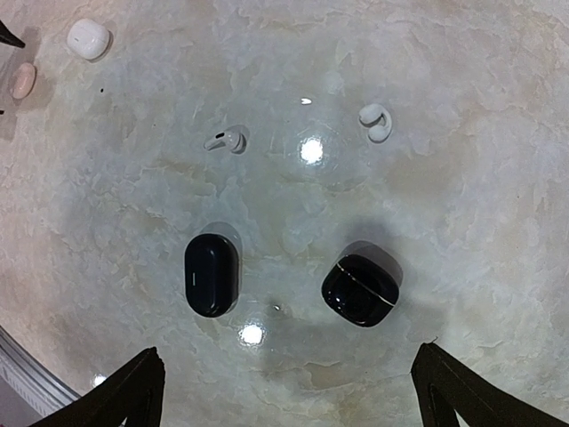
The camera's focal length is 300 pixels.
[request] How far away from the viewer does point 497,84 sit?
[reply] Around 19.4 cm
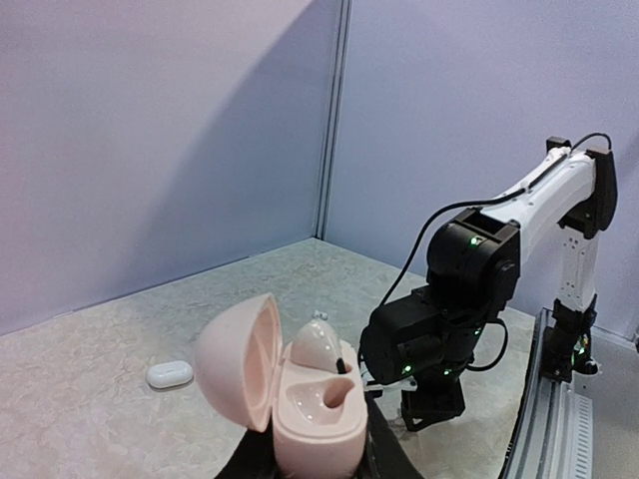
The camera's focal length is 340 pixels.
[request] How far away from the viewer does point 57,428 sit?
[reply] Around 29.1 cm
